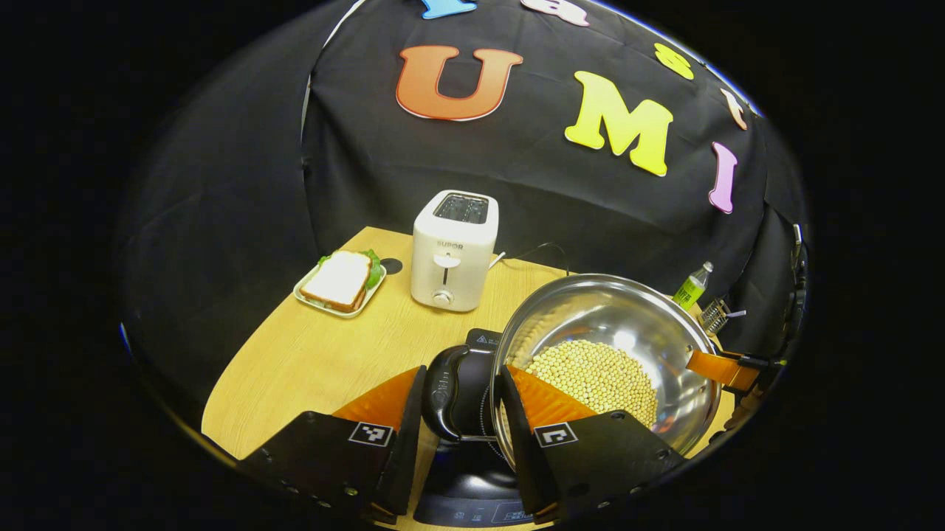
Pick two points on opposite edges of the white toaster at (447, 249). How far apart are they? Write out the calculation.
True size ~ 10.8 cm
Edge pixels: (413, 243), (492, 258)
Size in the image = sqrt((492 - 413)**2 + (258 - 243)**2) = 80 px
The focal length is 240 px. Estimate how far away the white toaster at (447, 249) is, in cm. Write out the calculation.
Distance from the camera = focal length * true size / size in the image = 240 * 10.8 / 80 = 32.4 cm
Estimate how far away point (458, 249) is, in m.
0.298
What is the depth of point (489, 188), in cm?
54.4
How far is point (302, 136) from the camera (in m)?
0.433
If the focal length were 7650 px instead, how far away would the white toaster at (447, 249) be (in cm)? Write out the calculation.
Distance from the camera = focal length * true size / size in the image = 7650 * 10.8 / 80 = 1032.8 cm
